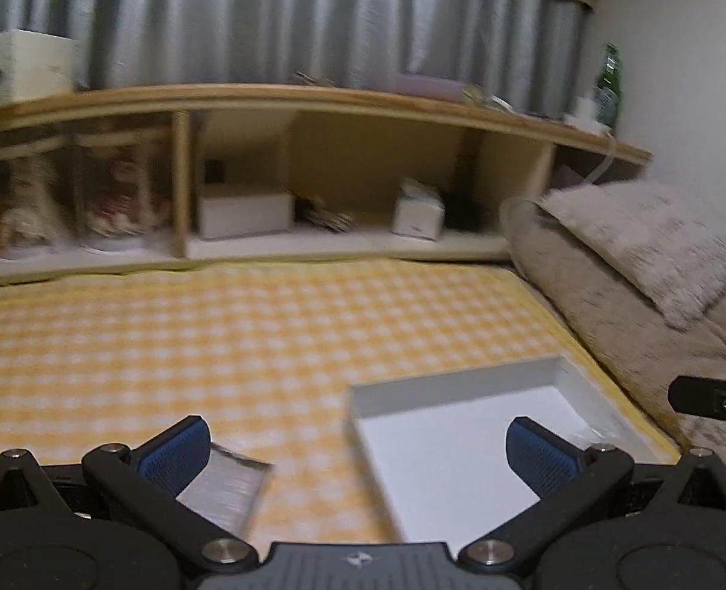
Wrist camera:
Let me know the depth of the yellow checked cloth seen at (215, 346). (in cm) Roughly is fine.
57

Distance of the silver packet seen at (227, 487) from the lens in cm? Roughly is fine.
38

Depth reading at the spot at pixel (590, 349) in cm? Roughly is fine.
67

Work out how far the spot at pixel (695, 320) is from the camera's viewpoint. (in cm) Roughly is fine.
58

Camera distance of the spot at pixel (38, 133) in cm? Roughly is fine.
59

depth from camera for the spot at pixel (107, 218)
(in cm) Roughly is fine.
69

